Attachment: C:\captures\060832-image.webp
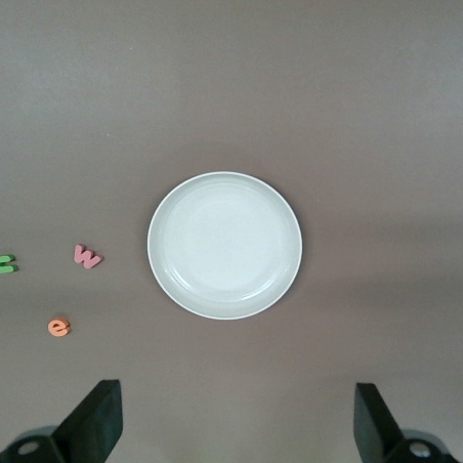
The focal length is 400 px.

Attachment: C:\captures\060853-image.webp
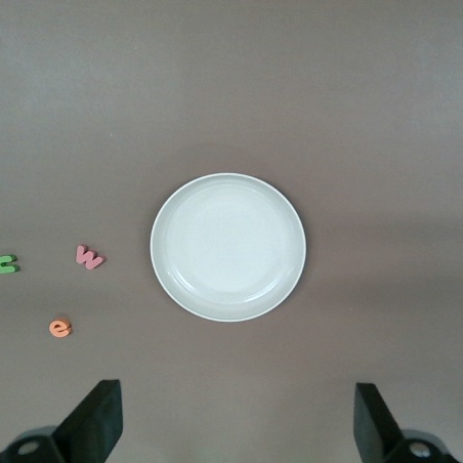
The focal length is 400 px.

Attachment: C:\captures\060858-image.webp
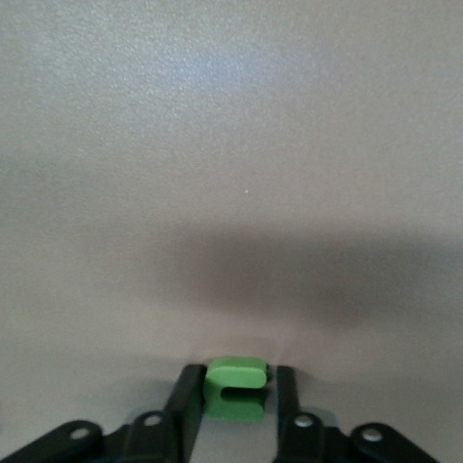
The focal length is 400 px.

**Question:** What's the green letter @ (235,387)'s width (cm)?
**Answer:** 2.5 cm.

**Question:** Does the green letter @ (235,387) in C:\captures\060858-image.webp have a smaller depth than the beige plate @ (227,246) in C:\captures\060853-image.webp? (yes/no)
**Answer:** Yes.

